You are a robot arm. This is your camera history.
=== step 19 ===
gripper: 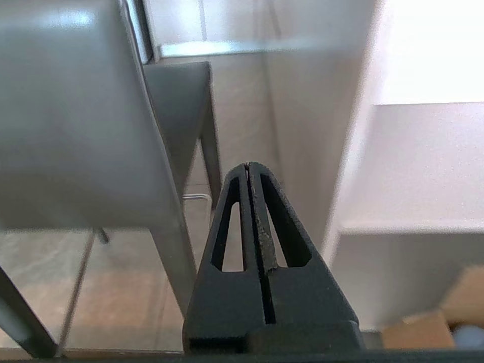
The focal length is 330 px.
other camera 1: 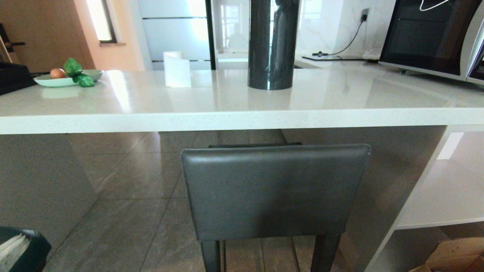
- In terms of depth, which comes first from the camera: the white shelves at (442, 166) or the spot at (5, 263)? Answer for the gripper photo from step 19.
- the white shelves at (442, 166)
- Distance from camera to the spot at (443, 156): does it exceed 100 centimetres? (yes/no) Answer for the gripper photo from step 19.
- no
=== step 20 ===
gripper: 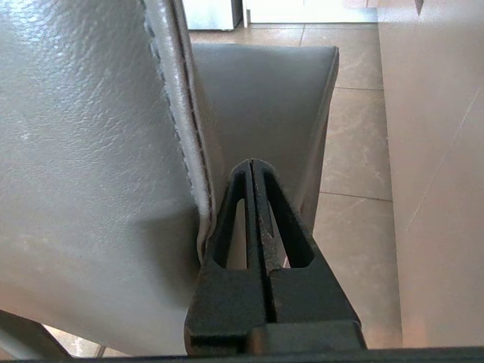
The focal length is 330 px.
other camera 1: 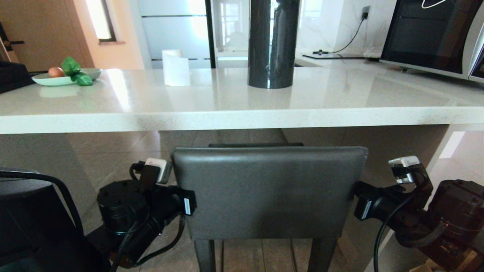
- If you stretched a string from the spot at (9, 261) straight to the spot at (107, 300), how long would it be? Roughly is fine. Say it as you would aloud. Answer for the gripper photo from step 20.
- six centimetres
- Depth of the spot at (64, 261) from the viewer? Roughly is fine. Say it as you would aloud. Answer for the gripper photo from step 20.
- fourteen centimetres
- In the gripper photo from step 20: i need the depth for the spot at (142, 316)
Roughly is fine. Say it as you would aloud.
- fourteen centimetres
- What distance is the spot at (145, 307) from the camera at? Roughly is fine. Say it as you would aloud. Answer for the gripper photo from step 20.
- fourteen centimetres
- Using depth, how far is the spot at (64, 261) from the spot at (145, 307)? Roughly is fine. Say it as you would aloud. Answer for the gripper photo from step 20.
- four centimetres
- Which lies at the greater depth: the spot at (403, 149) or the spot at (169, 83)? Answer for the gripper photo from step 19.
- the spot at (169, 83)
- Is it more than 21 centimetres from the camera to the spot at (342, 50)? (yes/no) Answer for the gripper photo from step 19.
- yes
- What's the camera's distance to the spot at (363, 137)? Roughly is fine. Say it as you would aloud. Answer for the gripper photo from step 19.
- thirty-six centimetres
